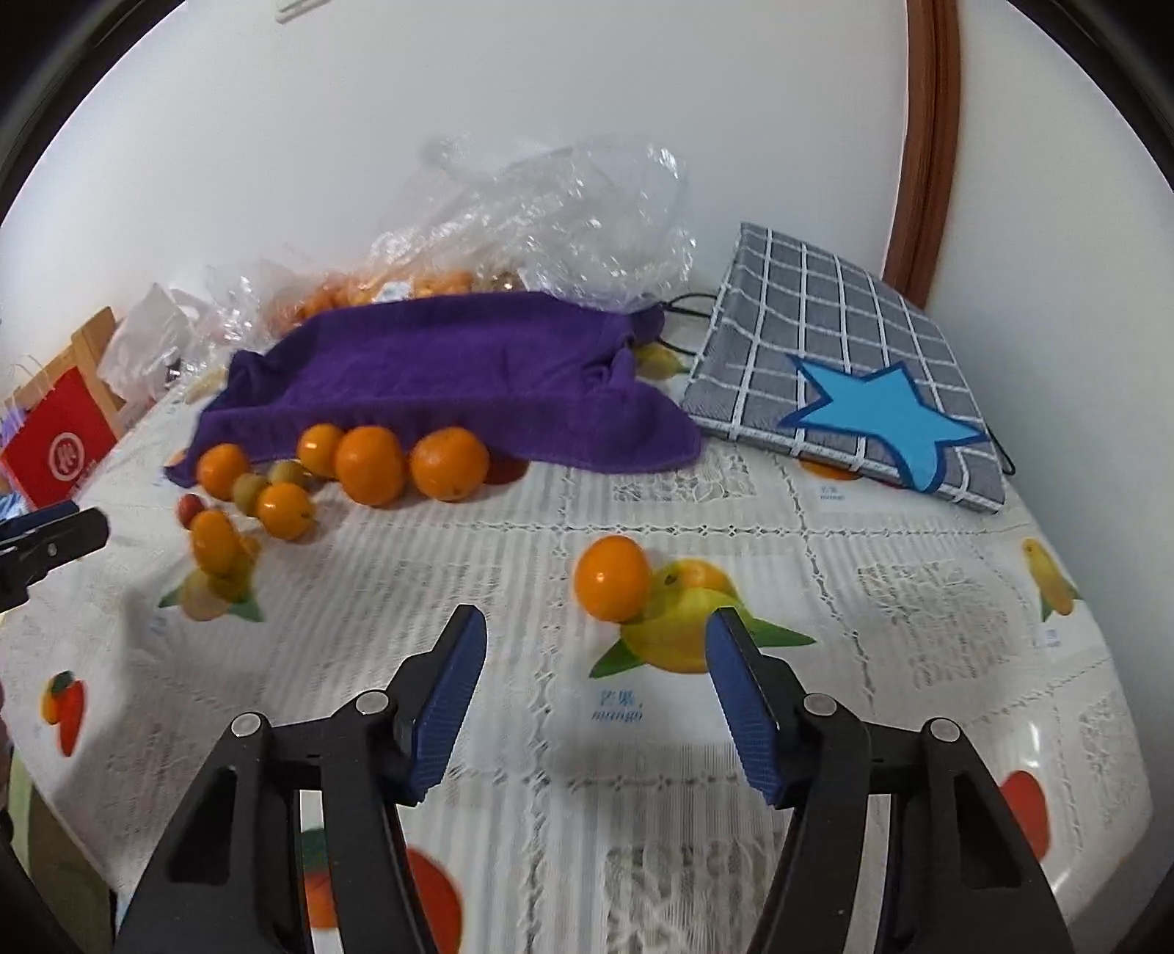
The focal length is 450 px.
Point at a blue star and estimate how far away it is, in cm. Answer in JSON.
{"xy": [882, 405], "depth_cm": 27.0}
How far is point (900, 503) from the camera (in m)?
0.229
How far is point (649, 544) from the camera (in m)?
0.211
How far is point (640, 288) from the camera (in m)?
0.358
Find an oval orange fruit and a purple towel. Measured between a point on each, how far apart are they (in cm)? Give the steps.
Oval orange fruit: at (450, 461), depth: about 21.9 cm
Purple towel: at (536, 372), depth: about 33.2 cm
Offset in the image plane: about 8.2 cm
Depth offset = 33.2 - 21.9 = 11.3 cm
Total distance = sqrt(offset in the image plane^2 + depth offset^2) = sqrt(8.2^2 + 11.3^2) = 14.0 cm
